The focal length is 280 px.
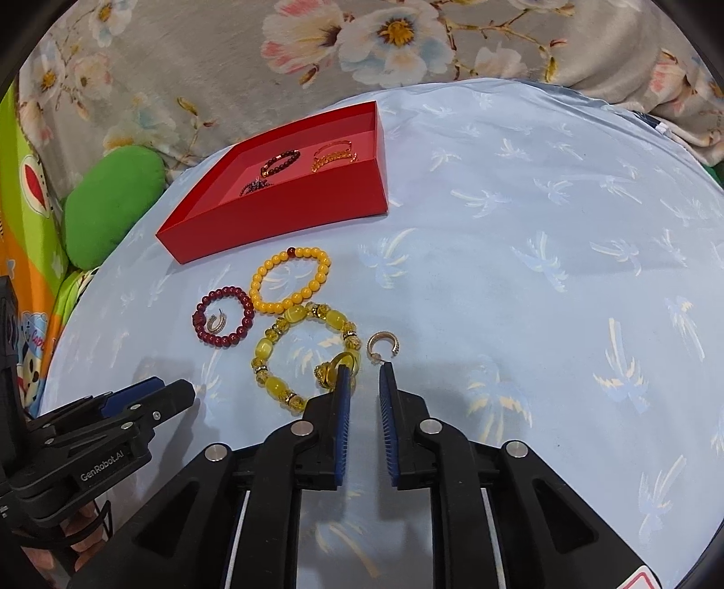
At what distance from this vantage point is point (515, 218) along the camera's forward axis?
0.607 ft

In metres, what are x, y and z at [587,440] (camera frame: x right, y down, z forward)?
(0.108, 0.066, 0.091)

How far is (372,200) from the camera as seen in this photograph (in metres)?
0.210

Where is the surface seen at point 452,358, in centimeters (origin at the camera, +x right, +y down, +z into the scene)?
(4.6, 2.7, 13.8)

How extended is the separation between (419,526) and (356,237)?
0.192 m

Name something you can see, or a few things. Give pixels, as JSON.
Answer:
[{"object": "yellow glass-bead bracelet", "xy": [308, 359]}, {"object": "gold ring", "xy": [342, 362]}]

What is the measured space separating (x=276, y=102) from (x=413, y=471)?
0.661 meters

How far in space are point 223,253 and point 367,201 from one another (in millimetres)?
153

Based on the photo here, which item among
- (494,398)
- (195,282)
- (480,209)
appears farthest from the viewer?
(195,282)

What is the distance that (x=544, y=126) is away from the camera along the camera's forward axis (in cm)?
28.2

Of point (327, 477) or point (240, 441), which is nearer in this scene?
point (327, 477)

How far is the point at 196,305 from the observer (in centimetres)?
22.2

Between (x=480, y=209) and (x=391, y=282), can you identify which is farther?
(x=480, y=209)

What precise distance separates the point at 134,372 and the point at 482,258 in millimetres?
312

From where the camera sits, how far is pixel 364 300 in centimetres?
17.5

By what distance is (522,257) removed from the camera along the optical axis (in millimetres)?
162

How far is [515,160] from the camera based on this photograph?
23.7 centimetres

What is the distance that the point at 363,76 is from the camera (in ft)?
1.420
